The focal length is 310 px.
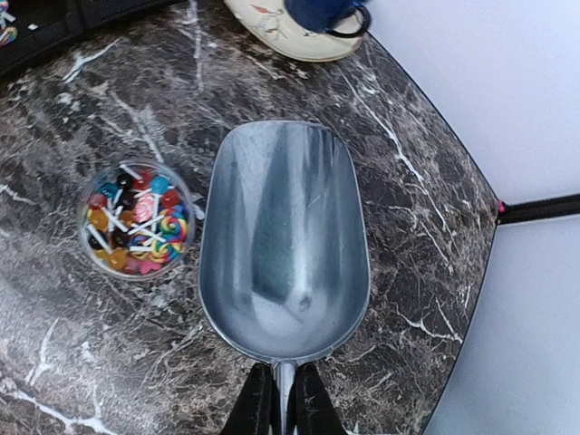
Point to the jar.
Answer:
[82, 227]

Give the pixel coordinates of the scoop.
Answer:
(285, 236)

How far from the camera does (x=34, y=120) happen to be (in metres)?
0.206

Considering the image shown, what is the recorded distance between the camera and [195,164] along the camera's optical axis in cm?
27.1

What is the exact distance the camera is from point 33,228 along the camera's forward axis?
19.9cm

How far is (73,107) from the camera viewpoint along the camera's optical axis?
0.224 m

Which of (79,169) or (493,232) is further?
(493,232)

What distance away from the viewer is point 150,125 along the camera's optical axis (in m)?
0.256

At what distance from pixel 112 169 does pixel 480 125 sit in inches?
21.84

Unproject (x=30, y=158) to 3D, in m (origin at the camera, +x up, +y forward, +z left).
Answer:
(0.051, 0.203, 0.216)

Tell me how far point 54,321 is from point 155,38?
282mm

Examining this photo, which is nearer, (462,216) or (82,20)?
(82,20)

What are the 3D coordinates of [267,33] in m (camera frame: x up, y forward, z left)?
(0.209, 0.311, 0.016)

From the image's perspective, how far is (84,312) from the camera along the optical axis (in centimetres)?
21.1

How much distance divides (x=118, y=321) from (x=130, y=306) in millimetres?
17

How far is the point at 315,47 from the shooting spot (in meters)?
0.336

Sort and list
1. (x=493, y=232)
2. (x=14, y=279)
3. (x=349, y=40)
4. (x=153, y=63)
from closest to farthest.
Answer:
(x=14, y=279)
(x=153, y=63)
(x=349, y=40)
(x=493, y=232)

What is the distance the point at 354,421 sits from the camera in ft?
1.021

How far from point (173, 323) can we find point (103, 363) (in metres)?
0.073
